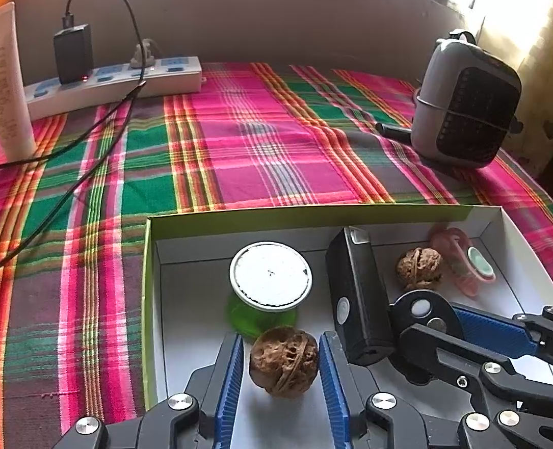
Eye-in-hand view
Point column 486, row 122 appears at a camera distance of 0.255 metres.
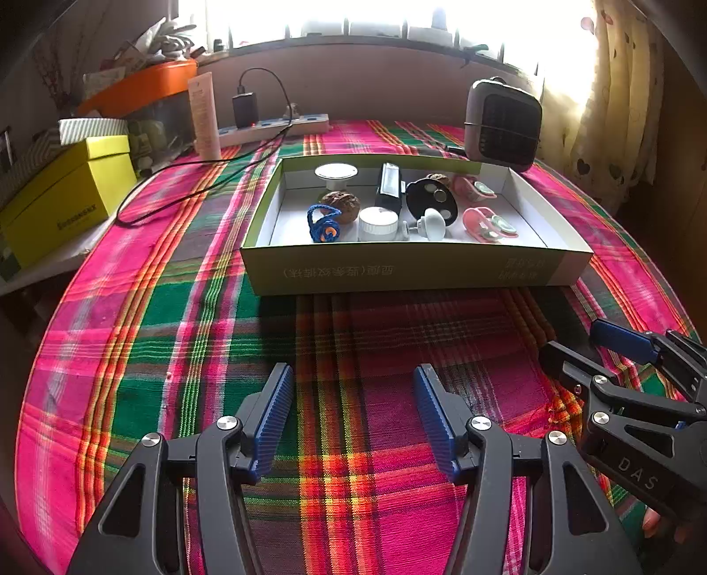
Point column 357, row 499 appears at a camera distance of 0.088 metres.
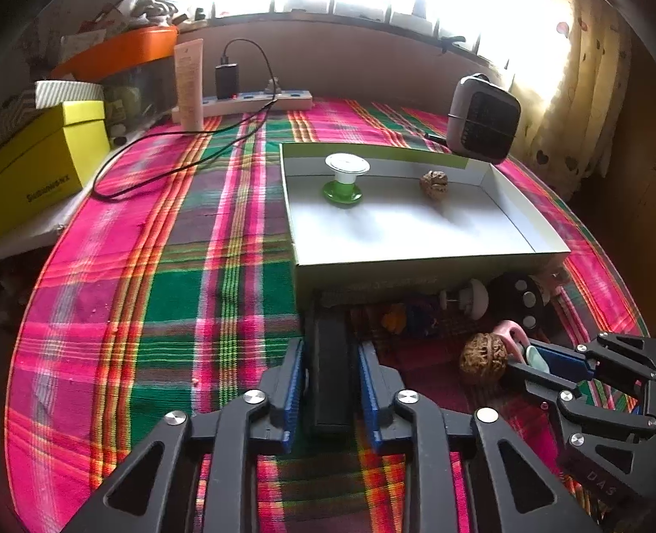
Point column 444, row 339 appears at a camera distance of 0.138 metres.
